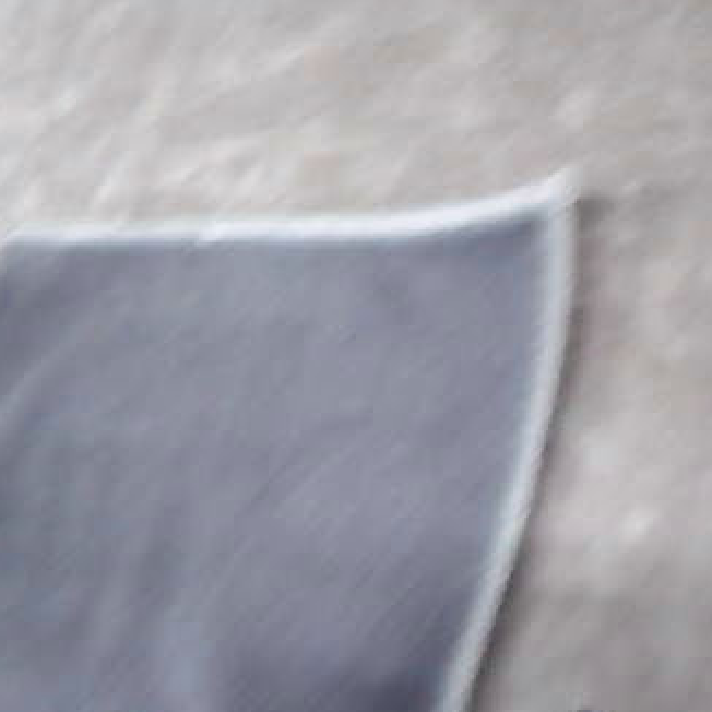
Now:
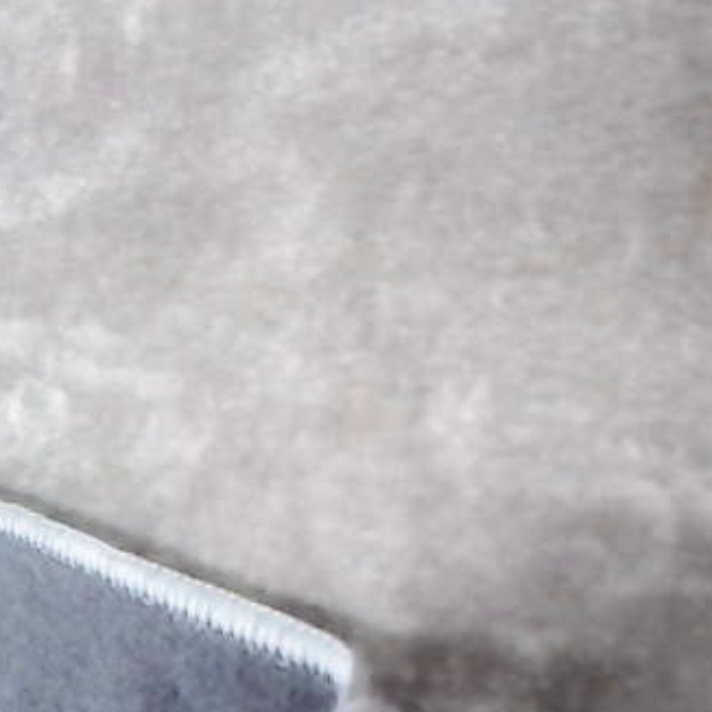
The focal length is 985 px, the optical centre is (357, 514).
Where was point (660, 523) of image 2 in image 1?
[697, 116]
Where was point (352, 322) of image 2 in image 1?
[510, 75]
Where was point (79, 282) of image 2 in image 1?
[302, 102]
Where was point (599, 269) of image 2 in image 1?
[659, 20]
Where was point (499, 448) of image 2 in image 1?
[606, 109]
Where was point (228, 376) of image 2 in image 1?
[423, 122]
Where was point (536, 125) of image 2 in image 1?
out of view
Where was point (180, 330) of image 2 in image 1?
[385, 108]
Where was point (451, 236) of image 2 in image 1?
[571, 23]
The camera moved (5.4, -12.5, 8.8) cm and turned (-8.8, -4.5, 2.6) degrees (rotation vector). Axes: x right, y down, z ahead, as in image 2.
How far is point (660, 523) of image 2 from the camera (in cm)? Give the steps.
Match in image 1: (697, 116)
Lens distortion: small
With the camera's turn undone = (697, 116) rotated by (8.8, 4.5, -2.6) degrees = (794, -109)
Parallax in y = -109 - 523 = -632 px
Pixels from centre = -109 - 514 = -623 px
Depth = (focal length · move down - pixels from centre · move ahead) / parallax = (985 · (-12.5) - (-623) · 8.8) / (-632) = (-12312.5 - (-5482.4)) / (-632) = -6830.1 / (-632) = 10.8 cm
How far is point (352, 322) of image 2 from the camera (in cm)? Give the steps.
Match in image 1: (510, 75)
Lens distortion: small
With the camera's turn undone = (510, 75) rotated by (8.8, 4.5, -2.6) degrees = (582, -140)
Parallax in y = -140 - 322 = -462 px
Pixels from centre = -140 - 514 = -654 px
Depth = (focal length · move down - pixels from centre · move ahead) / parallax = (985 · (-12.5) - (-654) · 8.8) / (-462) = (-12312.5 - (-5755.2)) / (-462) = -6557.3 / (-462) = 14.2 cm
